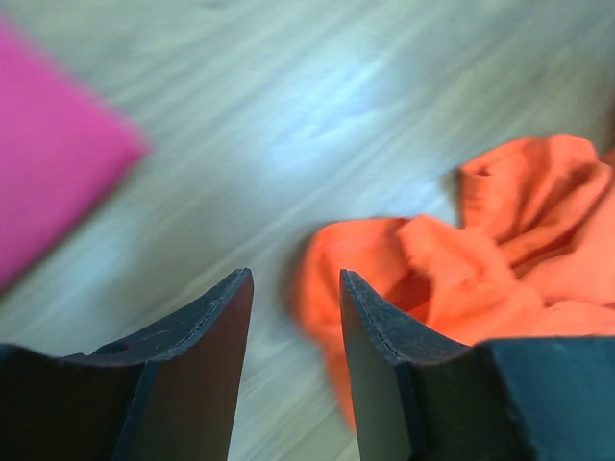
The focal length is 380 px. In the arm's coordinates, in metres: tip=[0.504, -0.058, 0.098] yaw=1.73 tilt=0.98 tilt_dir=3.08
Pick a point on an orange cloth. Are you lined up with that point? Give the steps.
Orange cloth: at (526, 269)
Where the gripper would land if it went straight down: (260, 270)
Offset right in the picture ≈ 0.175 m
Offset up in the picture ≈ -0.002 m
Picture right, in the arm's axes = (cos(yaw), sin(yaw)) = (cos(1.73), sin(1.73)) = (-0.159, 0.987)
Picture up, in the arm's axes = (-sin(yaw), cos(yaw)) = (-0.987, -0.159)
Move = offset right · picture right + offset up · picture up = 0.175 · (-0.159, 0.987) + (-0.002) · (-0.987, -0.159) = (-0.026, 0.173) m
Goal = tip + move = (0.504, -0.058) + (-0.026, 0.173) = (0.478, 0.115) m
Length of the move = √((-0.026)² + 0.173²) = 0.175 m
Lined up (within 0.02 m)? 0.175 ≥ 0.02, so no
